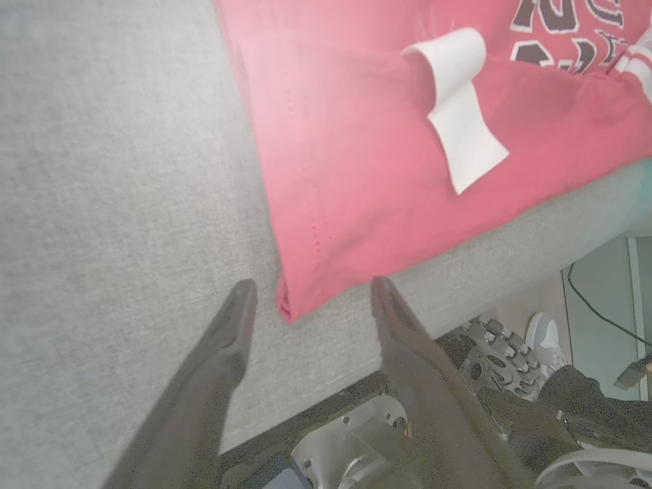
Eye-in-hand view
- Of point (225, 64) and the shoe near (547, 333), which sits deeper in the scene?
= shoe near (547, 333)
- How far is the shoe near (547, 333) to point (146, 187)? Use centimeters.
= 92.2
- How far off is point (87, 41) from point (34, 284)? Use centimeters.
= 6.4
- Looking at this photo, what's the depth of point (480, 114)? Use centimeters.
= 13.6
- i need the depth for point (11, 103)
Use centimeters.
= 7.5
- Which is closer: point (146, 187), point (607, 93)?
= point (146, 187)
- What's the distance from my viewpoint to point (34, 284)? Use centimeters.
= 8.0
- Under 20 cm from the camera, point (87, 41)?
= Yes
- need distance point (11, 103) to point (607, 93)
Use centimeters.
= 28.9
